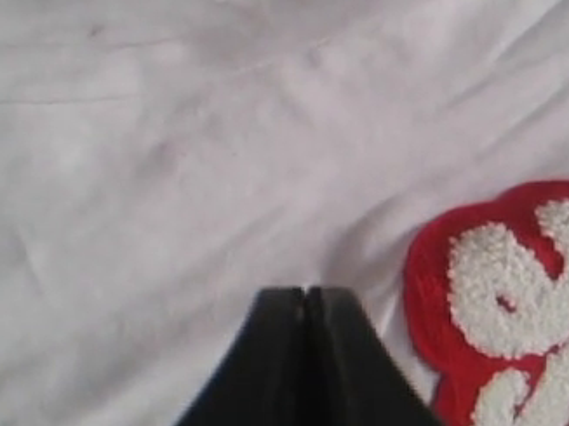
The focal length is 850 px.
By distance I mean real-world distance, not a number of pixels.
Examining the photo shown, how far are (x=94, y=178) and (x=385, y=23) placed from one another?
0.09 m

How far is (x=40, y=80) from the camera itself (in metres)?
0.21

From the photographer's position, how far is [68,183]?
8.35 inches

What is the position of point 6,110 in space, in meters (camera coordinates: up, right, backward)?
(0.025, -0.067, -0.207)

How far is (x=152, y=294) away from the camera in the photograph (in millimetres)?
219

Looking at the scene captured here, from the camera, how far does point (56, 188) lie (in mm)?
212

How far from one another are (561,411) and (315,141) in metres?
0.10

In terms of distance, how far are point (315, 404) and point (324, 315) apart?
0.01 metres

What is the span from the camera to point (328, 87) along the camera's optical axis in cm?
22.3

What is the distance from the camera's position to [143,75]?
213mm

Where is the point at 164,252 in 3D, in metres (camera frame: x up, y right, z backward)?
(-0.010, -0.030, -0.219)

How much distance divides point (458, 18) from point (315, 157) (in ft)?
0.18

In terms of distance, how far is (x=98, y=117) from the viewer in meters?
0.21

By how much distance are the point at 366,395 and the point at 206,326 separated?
0.14 meters

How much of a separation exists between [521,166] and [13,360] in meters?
0.14

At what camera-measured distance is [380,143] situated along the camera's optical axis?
22.8cm

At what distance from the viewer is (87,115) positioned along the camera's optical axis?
21.1 cm

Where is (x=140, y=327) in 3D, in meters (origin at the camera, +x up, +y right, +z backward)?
(-0.028, -0.036, -0.220)
